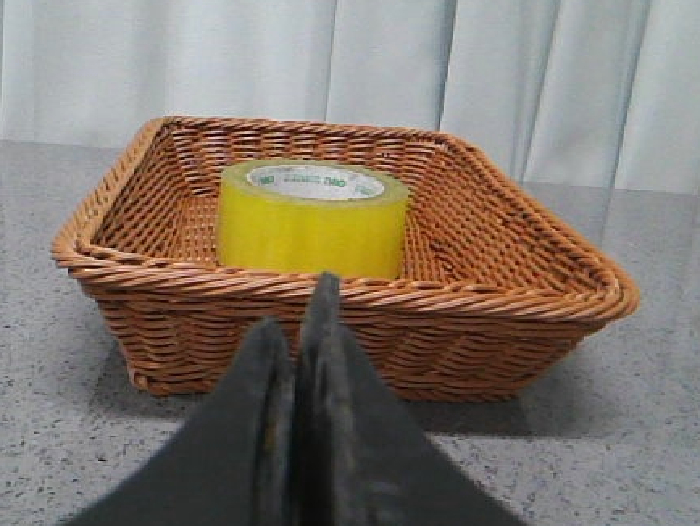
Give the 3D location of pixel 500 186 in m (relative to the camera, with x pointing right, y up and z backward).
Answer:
(0.093, 0.048, -0.493)

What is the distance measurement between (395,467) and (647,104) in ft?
2.647

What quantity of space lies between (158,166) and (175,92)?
0.258 m

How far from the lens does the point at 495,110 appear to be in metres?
0.790

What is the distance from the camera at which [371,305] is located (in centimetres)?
30.2

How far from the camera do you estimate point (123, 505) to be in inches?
2.74

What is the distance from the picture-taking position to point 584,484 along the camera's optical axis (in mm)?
319

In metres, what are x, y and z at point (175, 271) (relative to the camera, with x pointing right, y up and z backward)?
(-0.066, -0.003, -0.295)

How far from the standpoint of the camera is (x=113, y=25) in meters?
0.729

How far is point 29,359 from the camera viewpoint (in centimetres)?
36.0

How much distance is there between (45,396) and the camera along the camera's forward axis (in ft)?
1.091

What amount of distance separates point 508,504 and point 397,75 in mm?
541

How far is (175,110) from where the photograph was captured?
2.518 ft

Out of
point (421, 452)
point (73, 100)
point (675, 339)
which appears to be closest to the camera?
point (421, 452)

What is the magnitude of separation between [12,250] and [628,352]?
0.367 meters

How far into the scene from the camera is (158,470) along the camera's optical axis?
0.252 ft

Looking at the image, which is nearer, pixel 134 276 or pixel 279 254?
pixel 134 276

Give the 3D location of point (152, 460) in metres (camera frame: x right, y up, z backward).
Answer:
(-0.019, -0.019, -0.079)

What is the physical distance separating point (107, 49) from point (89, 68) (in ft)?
0.085

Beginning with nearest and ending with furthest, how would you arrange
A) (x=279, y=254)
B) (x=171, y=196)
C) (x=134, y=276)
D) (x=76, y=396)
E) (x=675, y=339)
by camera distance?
(x=134, y=276)
(x=76, y=396)
(x=279, y=254)
(x=675, y=339)
(x=171, y=196)

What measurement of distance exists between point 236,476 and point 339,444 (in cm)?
1.3

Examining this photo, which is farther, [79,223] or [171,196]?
[171,196]

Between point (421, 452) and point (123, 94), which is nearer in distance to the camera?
point (421, 452)
